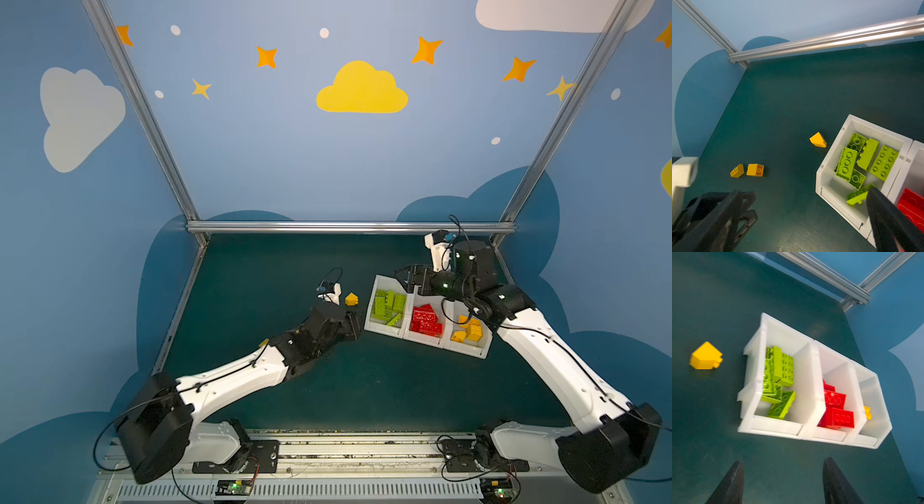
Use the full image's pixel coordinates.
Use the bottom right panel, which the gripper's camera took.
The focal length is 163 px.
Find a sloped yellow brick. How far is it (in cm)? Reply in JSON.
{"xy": [705, 356], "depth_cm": 24.1}
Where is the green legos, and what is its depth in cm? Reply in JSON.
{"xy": [779, 376], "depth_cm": 30.0}
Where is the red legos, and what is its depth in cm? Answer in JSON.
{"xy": [836, 412], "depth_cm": 31.4}
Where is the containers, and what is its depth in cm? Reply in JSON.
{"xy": [774, 427], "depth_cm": 25.6}
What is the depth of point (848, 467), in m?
0.37
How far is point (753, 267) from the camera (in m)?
0.45
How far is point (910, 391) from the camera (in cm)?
54.5
